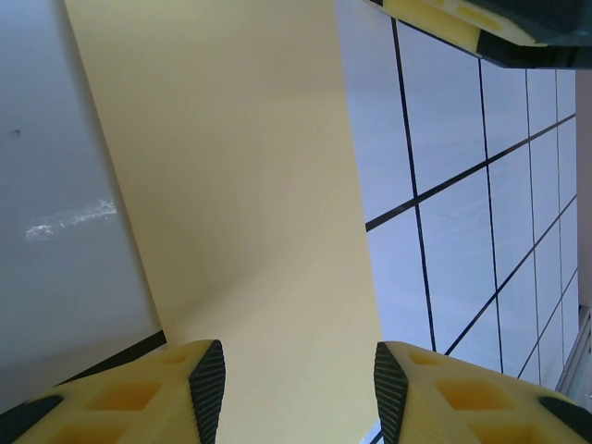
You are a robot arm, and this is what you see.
Prompt: What's the depth of the surface at <325, 50> in this frame, in cm? A rough figure will do. Tell me briefly.
Response: The surface at <325, 50> sits about 14 centimetres away.

Prompt: Which of these is closer to the viewer: the surface at <195, 30> or the surface at <518, 359>? Tell me briefly.
Response: The surface at <195, 30> is in front.

Prompt: Tell me if the surface at <516, 198> is nearer to the camera than 50 centimetres. (yes/no)
Response: yes

Prompt: Along the viewing direction, how far away is the surface at <263, 163>, in cm? A rough figure will do. Tell me briefly.
Response: 12 centimetres or so.

Prompt: Give me the depth of the surface at <487, 305>. In cm, please. A rough figure will do. Tell me briefly.
Response: It's roughly 26 centimetres from the lens.

Prompt: What's the 3D distance the surface at <195, 30> to the surface at <263, 163>, in cm? A rough figure will do. Tell me briefly.
Response: Around 4 centimetres.

